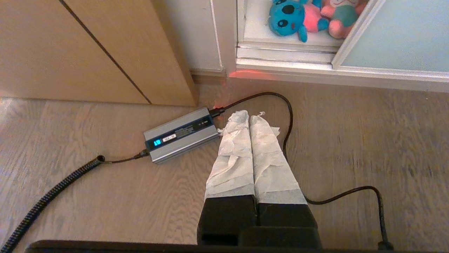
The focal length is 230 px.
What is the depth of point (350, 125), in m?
0.754
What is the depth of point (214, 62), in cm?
74.5
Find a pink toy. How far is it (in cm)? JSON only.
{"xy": [342, 16], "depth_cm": 70.9}
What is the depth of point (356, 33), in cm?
59.8
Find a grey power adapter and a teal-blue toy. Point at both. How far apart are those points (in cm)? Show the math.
Grey power adapter: at (181, 135), depth ≈ 71.8 cm
Teal-blue toy: at (286, 16), depth ≈ 71.2 cm
Gap in the image plane ≈ 49.5 cm
Depth gap = 71.8 - 71.2 = 0.6 cm
Distance = √(gap in the image plane² + depth gap²) = √(49.5² + 0.6²) = 49.5 cm
